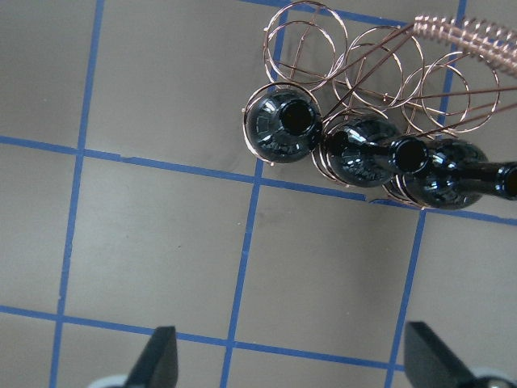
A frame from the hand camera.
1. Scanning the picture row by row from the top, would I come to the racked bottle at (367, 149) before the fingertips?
yes
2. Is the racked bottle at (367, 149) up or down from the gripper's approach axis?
up
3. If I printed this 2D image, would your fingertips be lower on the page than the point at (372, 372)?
no
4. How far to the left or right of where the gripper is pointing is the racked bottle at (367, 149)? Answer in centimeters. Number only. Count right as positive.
8.1
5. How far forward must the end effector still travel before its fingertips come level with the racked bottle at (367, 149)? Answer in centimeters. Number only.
17.4
